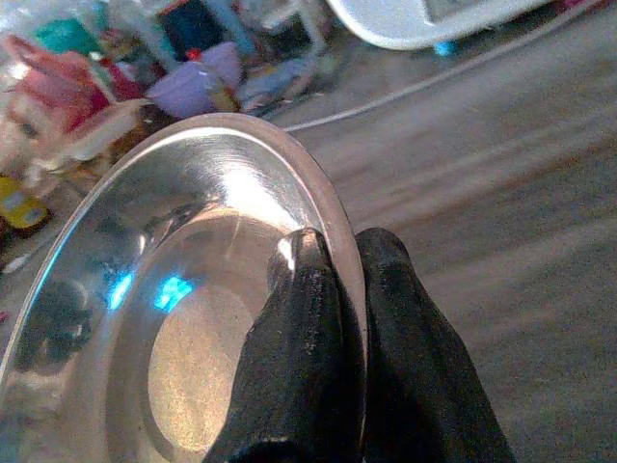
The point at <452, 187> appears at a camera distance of 20.7 cm.
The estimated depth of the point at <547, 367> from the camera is 12.3 cm.
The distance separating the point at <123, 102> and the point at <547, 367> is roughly 55.1 cm.
